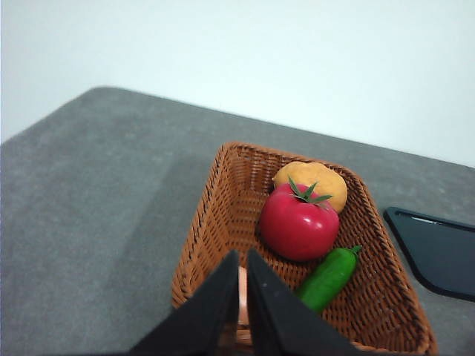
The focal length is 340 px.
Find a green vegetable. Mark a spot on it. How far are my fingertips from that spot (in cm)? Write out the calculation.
Where the fingertips would meet: pixel (245, 259), depth ≈ 12.3 cm
Green vegetable: pixel (326, 279), depth ≈ 30.9 cm
Forward = object depth - fingertip depth = 30.9 - 12.3 = 18.6 cm
Right of the fingertips ≈ 7.6 cm
Down from the fingertips ≈ 6.3 cm
Distance = √(forward² + right² + down²) = √(18.6² + 7.6² + 6.3²) = 21.1 cm
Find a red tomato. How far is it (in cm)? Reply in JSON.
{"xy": [298, 222], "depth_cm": 32.7}
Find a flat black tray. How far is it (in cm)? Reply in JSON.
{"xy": [437, 248], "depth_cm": 45.7}
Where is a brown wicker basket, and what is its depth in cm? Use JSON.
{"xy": [216, 222], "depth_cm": 34.1}
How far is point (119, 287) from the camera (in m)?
0.297
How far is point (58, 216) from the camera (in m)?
0.352
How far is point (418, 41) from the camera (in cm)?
66.2
